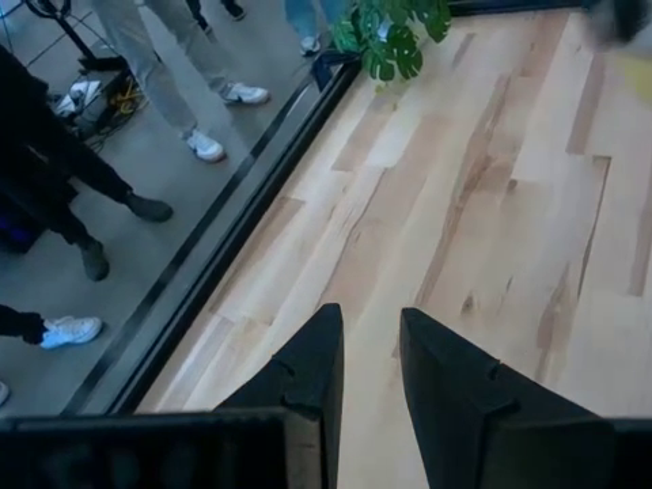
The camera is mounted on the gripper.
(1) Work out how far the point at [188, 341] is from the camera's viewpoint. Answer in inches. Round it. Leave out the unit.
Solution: 19
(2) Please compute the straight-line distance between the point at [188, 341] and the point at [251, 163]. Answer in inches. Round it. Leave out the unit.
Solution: 68
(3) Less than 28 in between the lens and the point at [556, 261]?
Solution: Yes.
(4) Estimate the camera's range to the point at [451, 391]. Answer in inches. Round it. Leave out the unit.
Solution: 3
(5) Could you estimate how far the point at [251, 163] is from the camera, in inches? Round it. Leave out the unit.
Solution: 84
